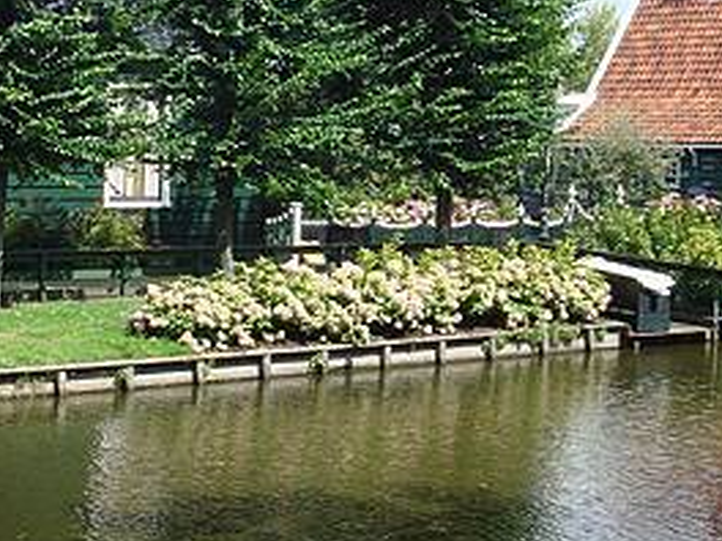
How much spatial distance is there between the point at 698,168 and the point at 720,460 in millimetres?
24173

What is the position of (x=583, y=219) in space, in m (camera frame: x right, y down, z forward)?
(4.53, -1.04, 36.15)

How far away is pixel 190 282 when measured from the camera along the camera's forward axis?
26.0 meters

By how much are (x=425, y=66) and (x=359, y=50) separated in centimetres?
137

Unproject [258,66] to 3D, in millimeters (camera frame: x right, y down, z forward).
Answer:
(-1667, -3328, 28272)

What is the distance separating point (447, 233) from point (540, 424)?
10.9 meters

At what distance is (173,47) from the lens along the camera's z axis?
28.6 m

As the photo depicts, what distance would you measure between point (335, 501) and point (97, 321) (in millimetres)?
8580

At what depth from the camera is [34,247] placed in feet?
97.8

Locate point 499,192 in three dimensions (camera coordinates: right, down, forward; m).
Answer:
(2.61, -1.49, 33.42)

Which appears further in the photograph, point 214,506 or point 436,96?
point 436,96

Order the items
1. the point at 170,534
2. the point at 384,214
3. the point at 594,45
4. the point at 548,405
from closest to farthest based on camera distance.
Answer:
the point at 170,534, the point at 548,405, the point at 384,214, the point at 594,45

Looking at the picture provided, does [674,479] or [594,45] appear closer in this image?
[674,479]

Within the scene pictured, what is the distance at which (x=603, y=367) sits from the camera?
28.4m

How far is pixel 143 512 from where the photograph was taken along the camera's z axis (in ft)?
56.9

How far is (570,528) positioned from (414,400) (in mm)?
7151

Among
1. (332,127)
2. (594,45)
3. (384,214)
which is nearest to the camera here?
(332,127)

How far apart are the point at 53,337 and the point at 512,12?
457 inches

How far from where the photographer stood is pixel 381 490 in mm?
18904

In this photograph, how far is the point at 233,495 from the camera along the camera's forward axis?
18.3 metres

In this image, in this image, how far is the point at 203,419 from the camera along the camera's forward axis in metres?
22.3

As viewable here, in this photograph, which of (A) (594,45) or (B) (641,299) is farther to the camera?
(A) (594,45)

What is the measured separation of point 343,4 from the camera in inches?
1227
